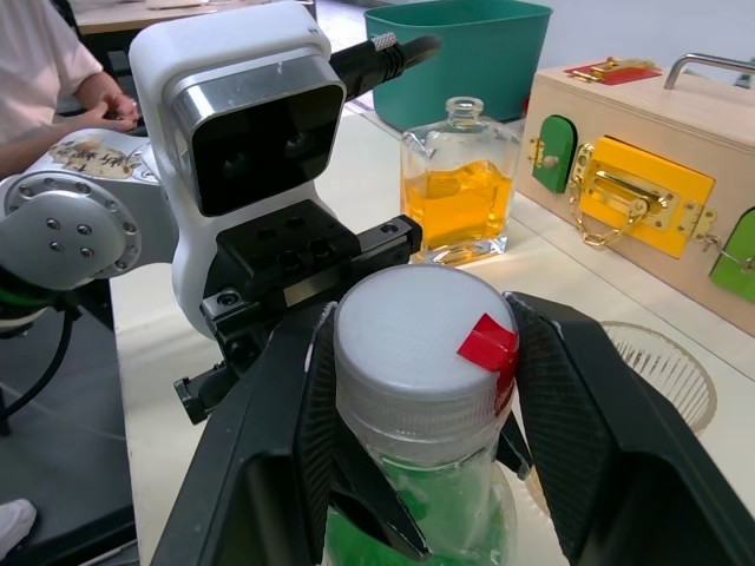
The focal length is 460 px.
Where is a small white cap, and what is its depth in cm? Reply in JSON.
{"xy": [415, 401], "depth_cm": 8.1}
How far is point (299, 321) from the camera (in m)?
0.09
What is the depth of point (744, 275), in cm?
32.6
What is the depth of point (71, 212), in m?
0.19
